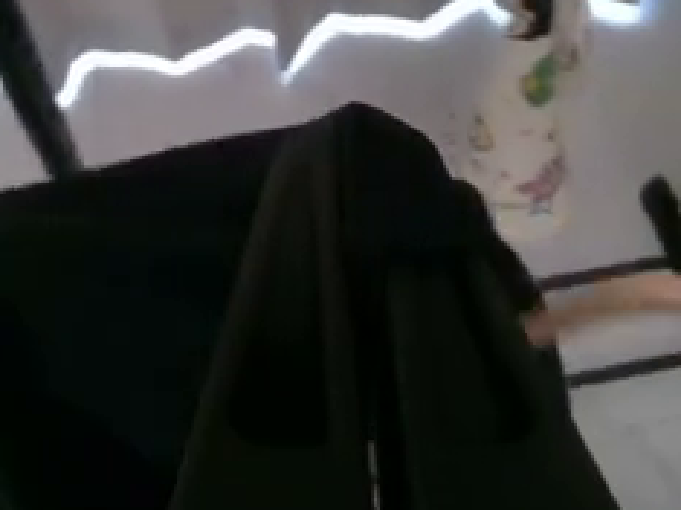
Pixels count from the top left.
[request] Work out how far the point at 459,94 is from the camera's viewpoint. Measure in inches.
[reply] It's about 57.5 inches away.
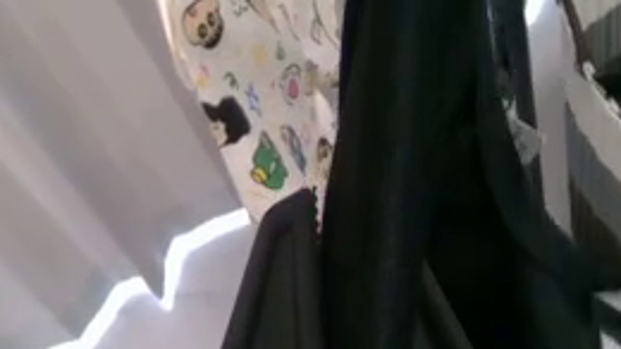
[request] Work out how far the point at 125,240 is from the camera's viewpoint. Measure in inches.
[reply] It's about 57.2 inches away.
